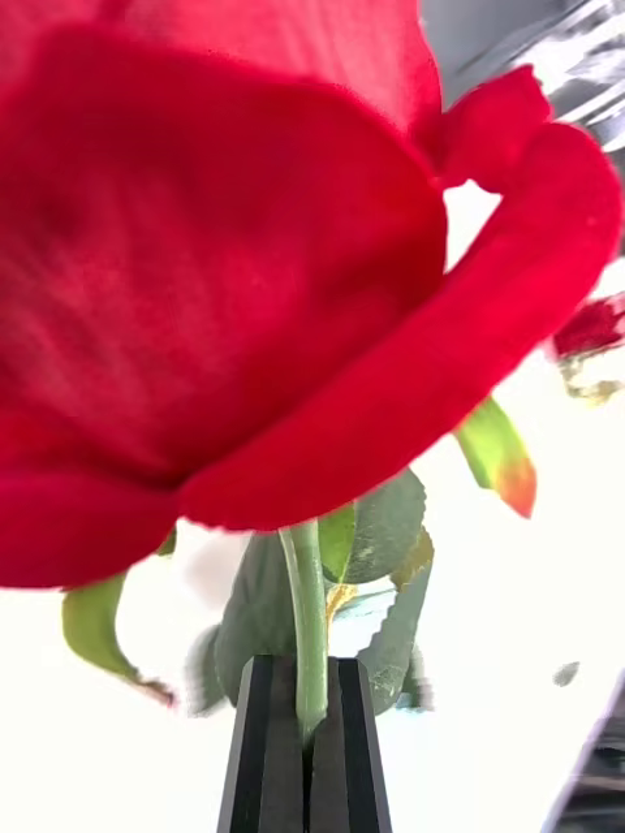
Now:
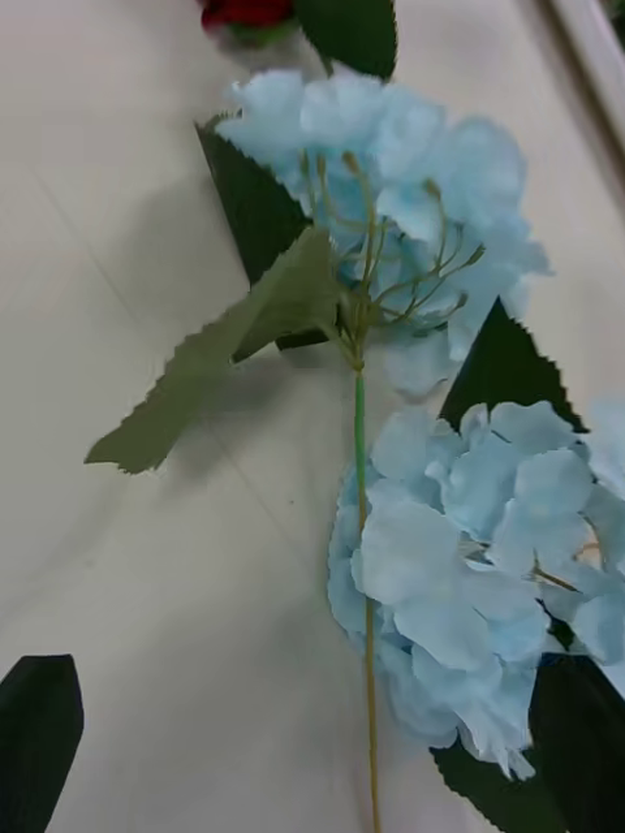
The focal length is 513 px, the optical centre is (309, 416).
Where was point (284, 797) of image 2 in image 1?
out of view
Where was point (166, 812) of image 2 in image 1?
out of view
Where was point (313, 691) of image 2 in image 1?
out of view
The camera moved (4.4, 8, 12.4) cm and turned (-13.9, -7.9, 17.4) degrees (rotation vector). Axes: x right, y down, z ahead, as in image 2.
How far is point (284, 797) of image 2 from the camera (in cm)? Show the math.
Same point in image 1: out of view, so can't triangulate
Depth: about 19.1 cm
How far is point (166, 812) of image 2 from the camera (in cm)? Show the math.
Same point in image 1: out of view, so can't triangulate
Depth: about 16.8 cm
